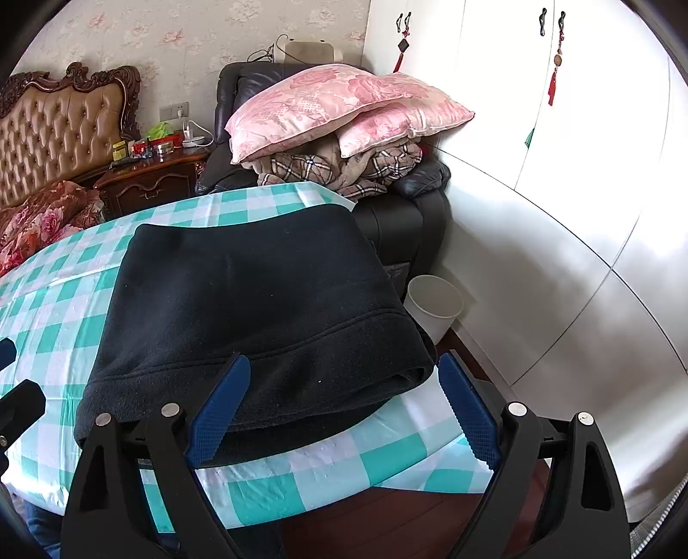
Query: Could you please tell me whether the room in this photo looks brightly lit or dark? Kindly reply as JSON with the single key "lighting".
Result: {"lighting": "brightly lit"}
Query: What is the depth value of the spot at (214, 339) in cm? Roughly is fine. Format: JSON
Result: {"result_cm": 18}
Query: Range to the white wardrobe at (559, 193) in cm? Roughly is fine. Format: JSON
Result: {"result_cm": 55}
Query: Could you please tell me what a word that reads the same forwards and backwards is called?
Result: A palindrome
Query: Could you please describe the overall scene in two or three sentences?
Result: This is a bedroom with a tufted headboard, a wooden nightstand, a dark armchair piled with pink pillows and a plaid blanket, and white cabinets along the right side. In the foreground, a folded black fabric item lies on a teal and white checked cover. Gripper jaws with blue pads reach in from the bottom of the view.
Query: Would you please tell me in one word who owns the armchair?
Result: Unknown
